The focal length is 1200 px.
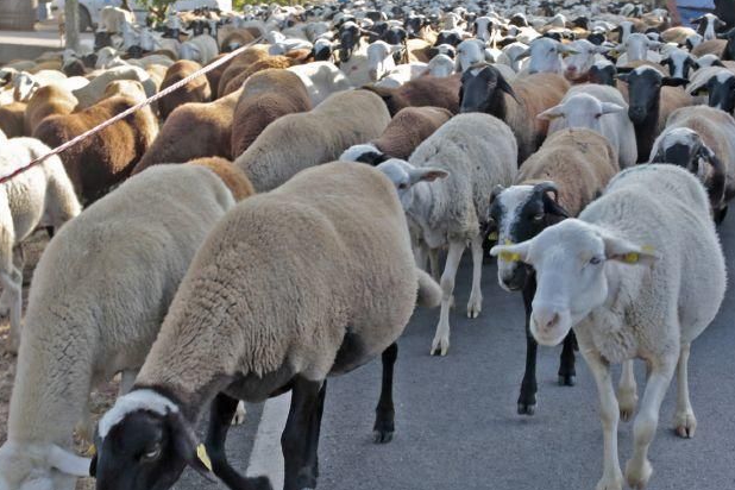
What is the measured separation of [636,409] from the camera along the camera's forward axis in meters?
5.89

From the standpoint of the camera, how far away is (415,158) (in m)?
7.60

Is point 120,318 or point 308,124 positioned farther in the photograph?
point 308,124

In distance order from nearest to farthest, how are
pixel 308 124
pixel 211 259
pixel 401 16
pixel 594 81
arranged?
pixel 211 259 < pixel 308 124 < pixel 594 81 < pixel 401 16

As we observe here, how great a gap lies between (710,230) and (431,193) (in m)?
2.04

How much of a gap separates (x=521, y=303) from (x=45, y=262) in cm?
388

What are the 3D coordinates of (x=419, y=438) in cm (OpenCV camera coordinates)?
(25, 94, 579)

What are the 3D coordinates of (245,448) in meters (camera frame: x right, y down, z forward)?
(-0.59, 0.98, 5.74)

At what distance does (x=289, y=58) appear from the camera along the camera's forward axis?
14288 millimetres

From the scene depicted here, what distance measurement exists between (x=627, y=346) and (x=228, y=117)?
5.77 meters

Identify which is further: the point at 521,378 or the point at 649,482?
the point at 521,378

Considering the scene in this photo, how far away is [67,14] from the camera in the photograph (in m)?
23.9

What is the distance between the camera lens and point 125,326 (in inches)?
193

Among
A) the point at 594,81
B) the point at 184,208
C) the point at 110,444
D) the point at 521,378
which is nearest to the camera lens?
the point at 110,444

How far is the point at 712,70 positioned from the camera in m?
10.4

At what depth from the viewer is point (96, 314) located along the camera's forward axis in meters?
4.84

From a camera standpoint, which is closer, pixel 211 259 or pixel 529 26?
pixel 211 259

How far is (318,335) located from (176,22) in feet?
76.3

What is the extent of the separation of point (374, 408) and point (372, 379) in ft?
1.72

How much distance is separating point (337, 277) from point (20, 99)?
10312 millimetres

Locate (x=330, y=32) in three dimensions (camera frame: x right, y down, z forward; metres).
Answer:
(-0.60, -3.38, 19.04)

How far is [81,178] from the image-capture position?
948cm

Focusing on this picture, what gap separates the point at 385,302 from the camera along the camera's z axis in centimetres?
501
